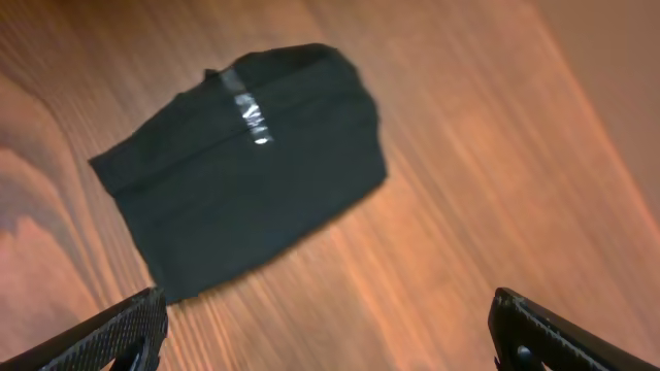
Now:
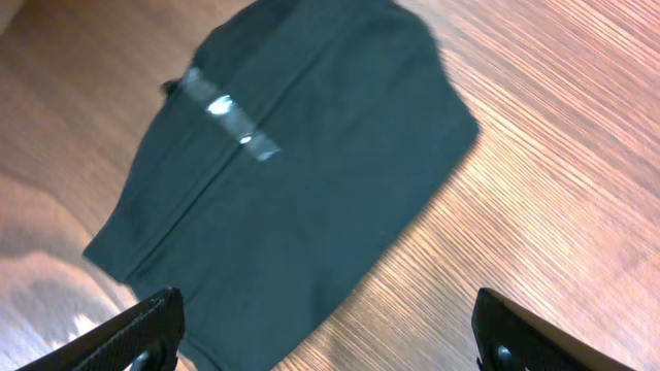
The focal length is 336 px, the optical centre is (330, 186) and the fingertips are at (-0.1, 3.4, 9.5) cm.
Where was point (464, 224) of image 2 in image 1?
[362, 232]
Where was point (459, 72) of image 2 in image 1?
[385, 140]
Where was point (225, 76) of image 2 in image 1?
[253, 83]
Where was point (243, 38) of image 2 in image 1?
[270, 67]
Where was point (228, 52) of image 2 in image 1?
[258, 70]
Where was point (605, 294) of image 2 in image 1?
[426, 296]
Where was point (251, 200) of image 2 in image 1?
[240, 166]
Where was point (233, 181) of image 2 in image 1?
[233, 149]
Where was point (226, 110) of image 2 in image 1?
[247, 103]
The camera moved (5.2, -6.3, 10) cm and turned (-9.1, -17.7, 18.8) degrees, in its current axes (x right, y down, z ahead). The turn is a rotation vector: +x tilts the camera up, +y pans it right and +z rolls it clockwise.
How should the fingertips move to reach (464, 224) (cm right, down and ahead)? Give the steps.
Same point in image 1: (362, 232)
Lens distortion: small
Without the rotation = (362, 232) rotated by (9.1, 17.7, -18.8) degrees = (477, 149)
Disparity in y = 149 - 224 = -75 px
Pixels from centre = 149 - 186 = -37 px
Depth = (focal length * move down - pixels from centre * move ahead) / disparity = (336 * (-6.3) - (-37) * 10) / (-75) = (-2116.8 - (-370)) / (-75) = -1746.8 / (-75) = 23.3 cm
Right of the camera = (x - centre x) * depth / focal length = (464 - 330) * 23.3 / 336 = 9.3 cm
Down from the camera = (y - centre y) * depth / focal length = (224 - 186) * 23.3 / 336 = 2.6 cm
Offset = (right, down, depth) - fingertips = (9.3, 2.6, 23.3) - (-0.1, 3.4, 9.5) = (9.4, -0.8, 13.8) cm
Would closing now pinch that exact spot? no
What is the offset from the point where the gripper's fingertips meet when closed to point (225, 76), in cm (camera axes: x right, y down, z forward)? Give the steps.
Same point in image 1: (253, 83)
Lens distortion: small
Without the rotation = (253, 83) rotated by (9.1, 17.7, -18.8) degrees = (317, 42)
Disparity in x = 317 - 225 = 92 px
Pixels from centre = 317 - 330 = -13 px
Depth = (focal length * move right - pixels from centre * move ahead) / disparity = (336 * 5.2 - (-13) * 10) / 92 = (1747.2 - (-130)) / 92 = 1877.2 / 92 = 20.4 cm
Right of the camera = (x - centre x) * depth / focal length = (225 - 330) * 20.4 / 336 = -6.4 cm
Down from the camera = (y - centre y) * depth / focal length = (76 - 186) * 20.4 / 336 = -6.7 cm
Offset = (right, down, depth) - fingertips = (-6.4, -6.7, 20.4) - (-0.1, 3.4, 9.5) = (-6.3, -10.1, 10.9) cm
Would closing now pinch that exact spot? no
